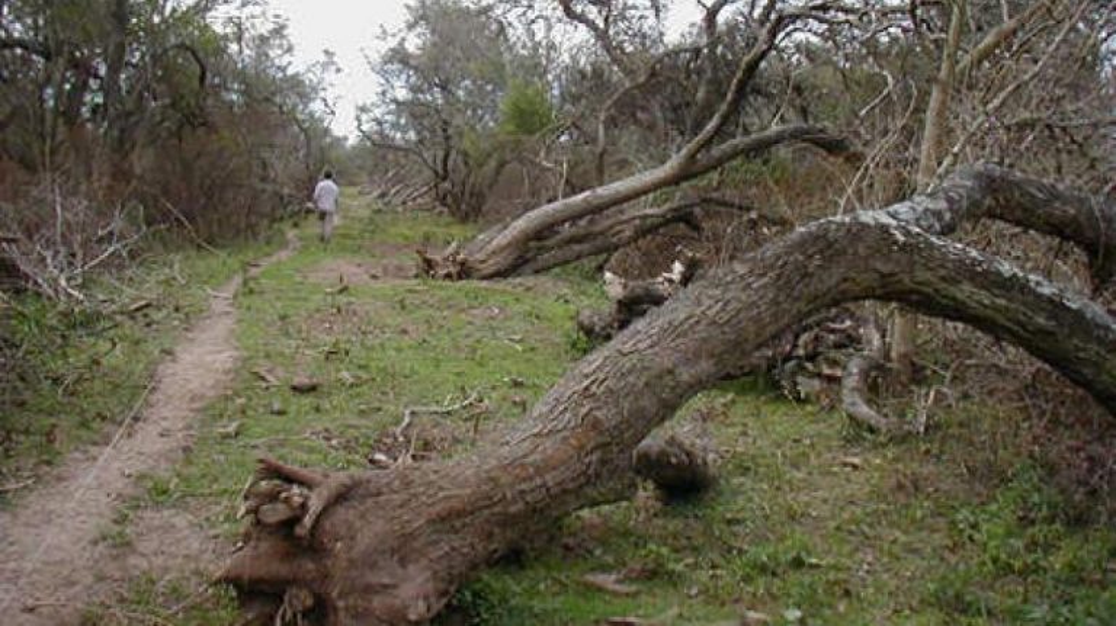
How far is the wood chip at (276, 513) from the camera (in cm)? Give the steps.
Endpoints: (255, 518), (304, 505)
True size ≈ 19.9 cm
Apparent size = √((304 − 255)² + (518 − 505)²) = 51 px
Focal length ≈ 1020 px
Depth = focal length × true size / apparent size = 1020 × 19.9 / 51 = 398.0 cm
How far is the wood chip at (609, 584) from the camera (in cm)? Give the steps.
Endpoints: (580, 578), (638, 589)
True size ≈ 27.1 cm
Apparent size = √((638 − 580)² + (589 − 578)²) = 59 px
Depth = focal length × true size / apparent size = 1020 × 27.1 / 59 = 468.5 cm
